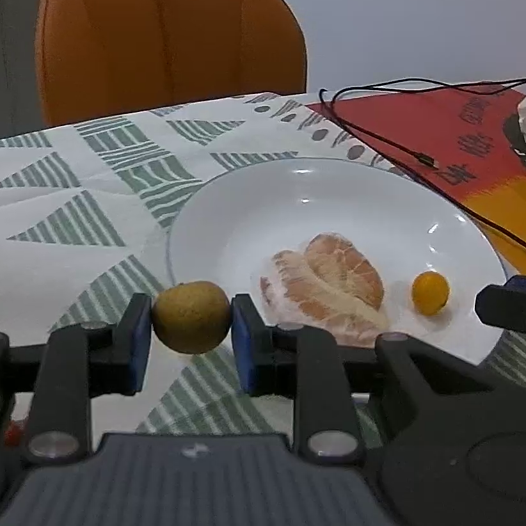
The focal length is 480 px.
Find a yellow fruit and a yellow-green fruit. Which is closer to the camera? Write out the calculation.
Yellow fruit: pixel (431, 292), depth ≈ 24.9 cm
Yellow-green fruit: pixel (190, 312), depth ≈ 13.1 cm
Compare the depths: 13.1 < 24.9
Closer: yellow-green fruit
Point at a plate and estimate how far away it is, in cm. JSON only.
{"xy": [257, 211], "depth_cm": 32.2}
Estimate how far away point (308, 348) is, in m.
0.093
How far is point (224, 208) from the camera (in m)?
0.310
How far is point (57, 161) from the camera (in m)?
0.406
